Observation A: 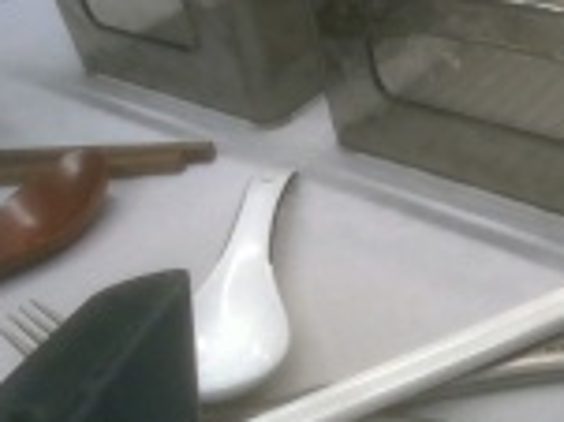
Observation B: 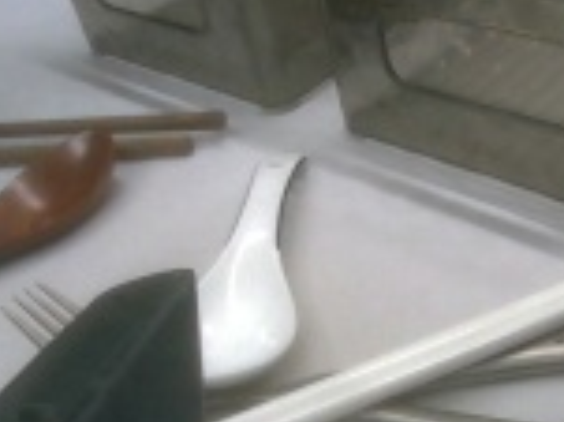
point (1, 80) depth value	44.9 centimetres
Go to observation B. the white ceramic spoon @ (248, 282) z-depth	25.9 centimetres
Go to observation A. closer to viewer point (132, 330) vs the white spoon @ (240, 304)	point (132, 330)
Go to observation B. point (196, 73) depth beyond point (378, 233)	10.8 centimetres
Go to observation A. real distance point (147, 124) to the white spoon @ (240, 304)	16.1 centimetres
